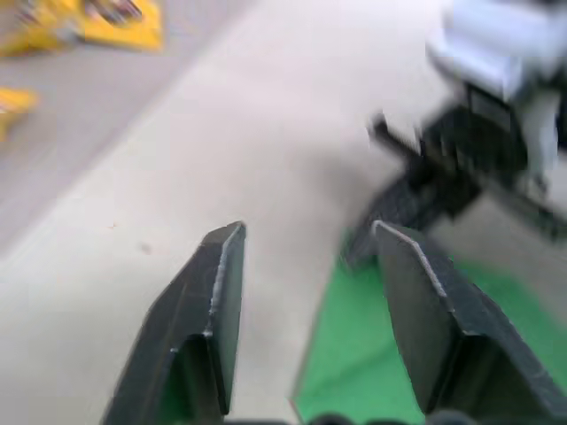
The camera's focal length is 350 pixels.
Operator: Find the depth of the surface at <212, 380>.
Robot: 6.5 centimeters
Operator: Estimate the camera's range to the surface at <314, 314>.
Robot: 17.7 centimeters
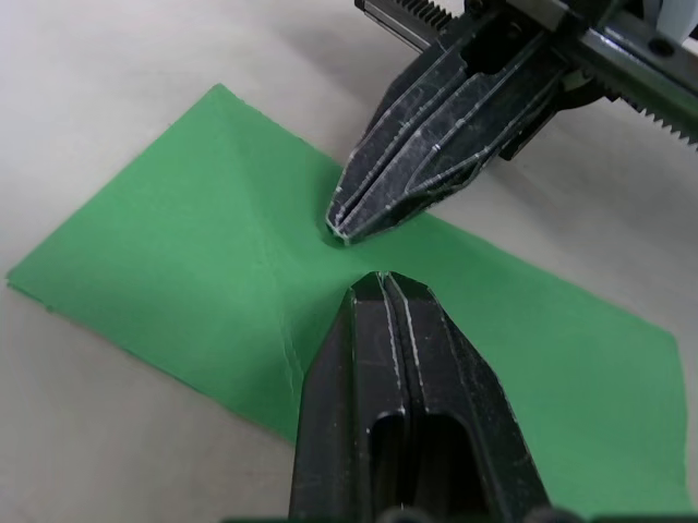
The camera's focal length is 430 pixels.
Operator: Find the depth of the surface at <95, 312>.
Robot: 8.7 centimeters
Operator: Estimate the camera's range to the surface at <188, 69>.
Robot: 13.1 centimeters
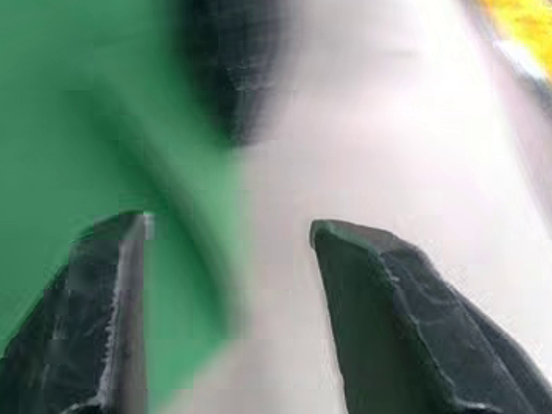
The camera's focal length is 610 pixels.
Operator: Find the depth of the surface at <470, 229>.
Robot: 21.0 centimeters
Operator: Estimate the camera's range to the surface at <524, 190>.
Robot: 24.8 centimeters
